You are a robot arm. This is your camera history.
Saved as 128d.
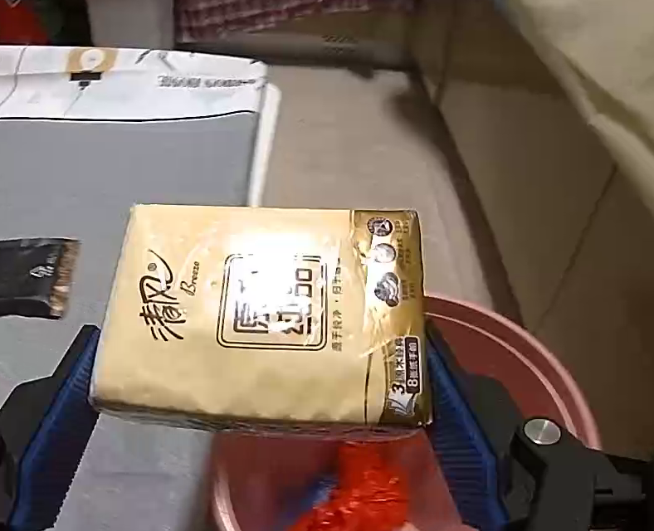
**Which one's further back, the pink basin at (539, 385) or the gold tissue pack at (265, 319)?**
pink basin

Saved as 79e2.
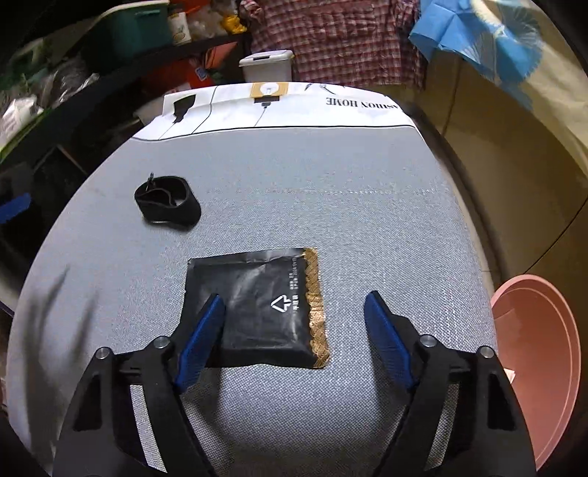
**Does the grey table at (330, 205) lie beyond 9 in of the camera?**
no

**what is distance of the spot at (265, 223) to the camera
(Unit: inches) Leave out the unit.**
6.3

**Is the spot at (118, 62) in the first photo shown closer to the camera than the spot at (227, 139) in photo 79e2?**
no

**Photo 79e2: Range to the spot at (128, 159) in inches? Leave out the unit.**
9.9

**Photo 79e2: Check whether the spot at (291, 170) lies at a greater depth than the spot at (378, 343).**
yes

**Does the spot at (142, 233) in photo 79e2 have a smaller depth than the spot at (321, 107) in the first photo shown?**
yes

